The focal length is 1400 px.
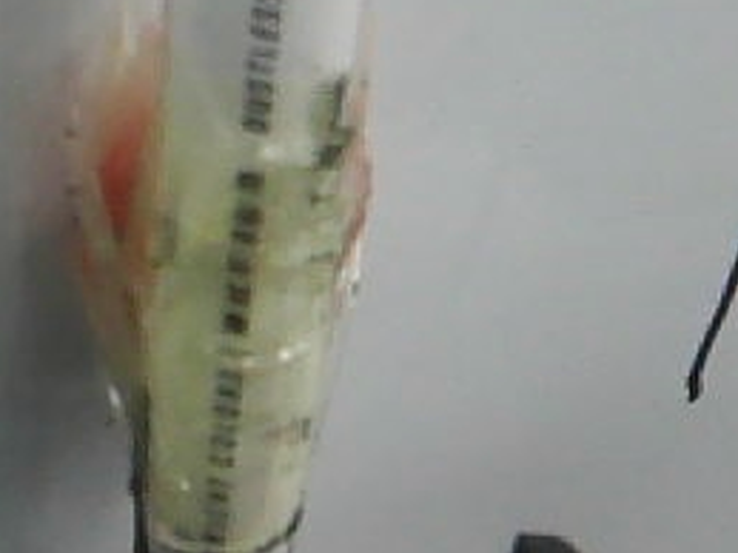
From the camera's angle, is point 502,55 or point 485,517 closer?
point 502,55

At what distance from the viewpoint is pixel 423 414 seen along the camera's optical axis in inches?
6.39

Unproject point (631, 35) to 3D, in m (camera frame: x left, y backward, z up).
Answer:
(-0.027, -0.149, 0.025)

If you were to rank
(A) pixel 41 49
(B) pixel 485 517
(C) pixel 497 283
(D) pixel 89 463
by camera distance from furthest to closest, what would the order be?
(B) pixel 485 517
(C) pixel 497 283
(D) pixel 89 463
(A) pixel 41 49

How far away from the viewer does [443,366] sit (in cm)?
16.0

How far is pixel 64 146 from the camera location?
116mm

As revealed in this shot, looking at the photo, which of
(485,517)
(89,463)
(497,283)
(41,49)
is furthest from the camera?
(485,517)

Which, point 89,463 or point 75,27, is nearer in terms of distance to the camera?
point 75,27

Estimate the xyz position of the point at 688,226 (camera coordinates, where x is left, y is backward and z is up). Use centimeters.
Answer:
(-3.8, -17.2, 0.6)

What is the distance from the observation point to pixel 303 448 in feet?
0.40

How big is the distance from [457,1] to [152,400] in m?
0.05

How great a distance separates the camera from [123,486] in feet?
0.46

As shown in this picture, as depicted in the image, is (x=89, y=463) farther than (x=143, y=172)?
Yes

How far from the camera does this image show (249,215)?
10.6cm

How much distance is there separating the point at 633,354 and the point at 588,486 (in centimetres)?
2.1

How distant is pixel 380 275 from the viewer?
0.15 m

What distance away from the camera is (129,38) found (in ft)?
0.38

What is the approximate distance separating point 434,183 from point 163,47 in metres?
0.04

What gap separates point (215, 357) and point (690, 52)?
0.230 feet

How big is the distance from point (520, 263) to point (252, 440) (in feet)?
0.17

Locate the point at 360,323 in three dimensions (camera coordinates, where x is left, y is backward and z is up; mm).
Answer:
(1, -149, -5)

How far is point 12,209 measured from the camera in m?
0.12
